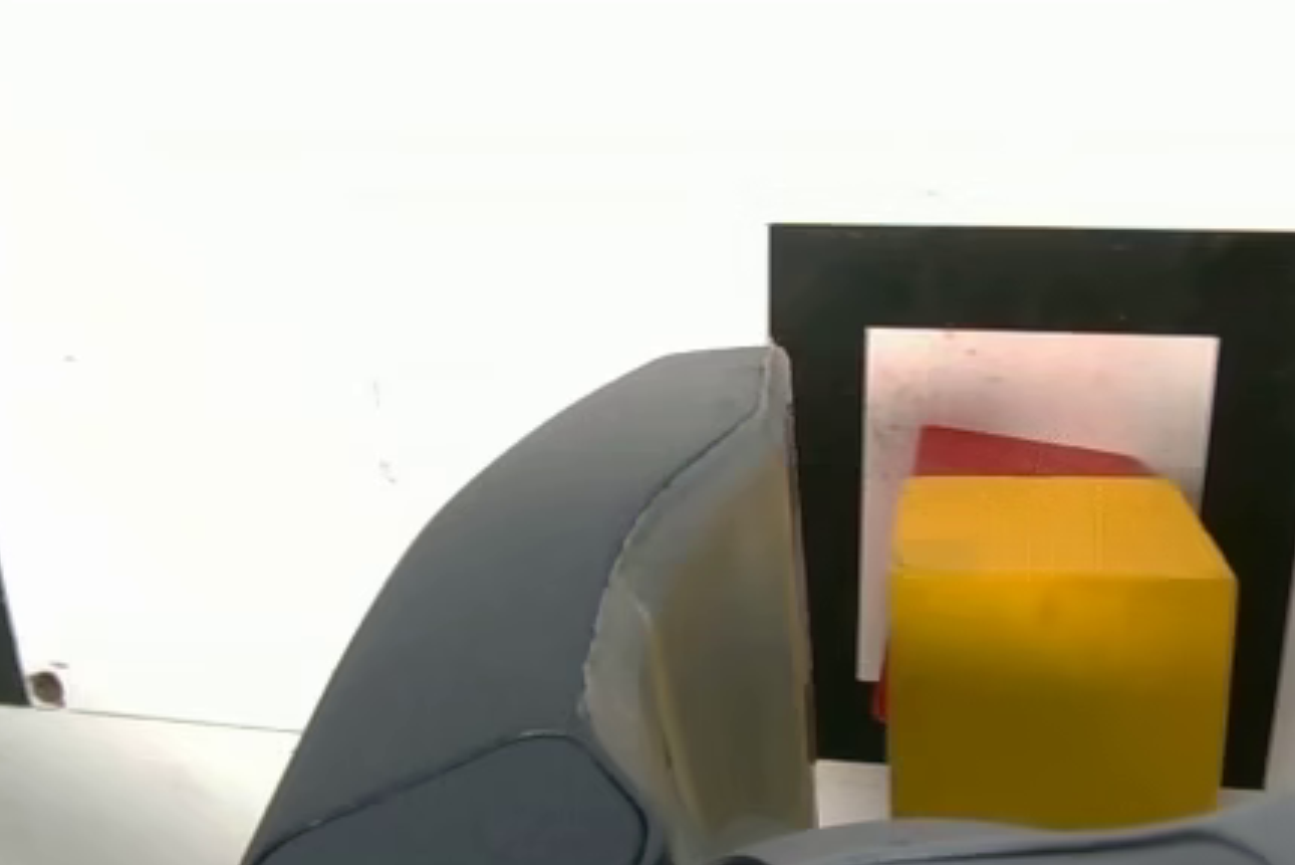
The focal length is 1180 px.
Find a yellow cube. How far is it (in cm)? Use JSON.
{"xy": [1061, 604], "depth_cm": 14.3}
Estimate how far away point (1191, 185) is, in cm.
19.8
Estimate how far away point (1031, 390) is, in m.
0.212
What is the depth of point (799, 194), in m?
0.208
